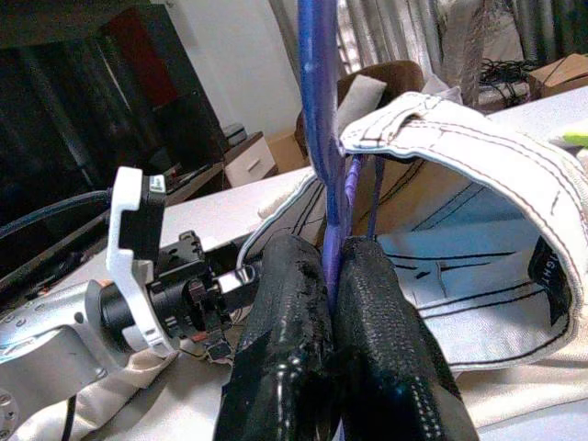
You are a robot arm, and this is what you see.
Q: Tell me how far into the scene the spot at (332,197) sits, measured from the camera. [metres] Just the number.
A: 0.084
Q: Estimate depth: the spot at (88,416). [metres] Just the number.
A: 0.320
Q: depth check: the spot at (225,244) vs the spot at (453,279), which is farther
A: spot at (225,244)
